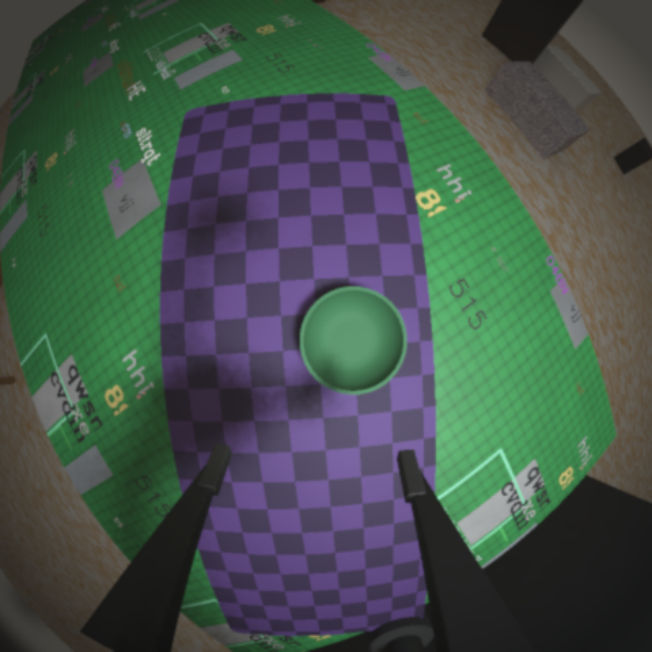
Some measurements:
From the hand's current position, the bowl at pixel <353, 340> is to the right.
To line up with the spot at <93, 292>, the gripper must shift left.
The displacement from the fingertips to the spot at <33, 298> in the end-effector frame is 38.4 centimeters to the left, 4.2 centimeters up and 14.4 centimeters forward.
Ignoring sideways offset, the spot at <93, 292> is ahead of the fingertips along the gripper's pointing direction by 15.1 centimeters.
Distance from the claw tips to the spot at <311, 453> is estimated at 14.2 centimeters.
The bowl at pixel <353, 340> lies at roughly 26.0 centimeters from the camera.
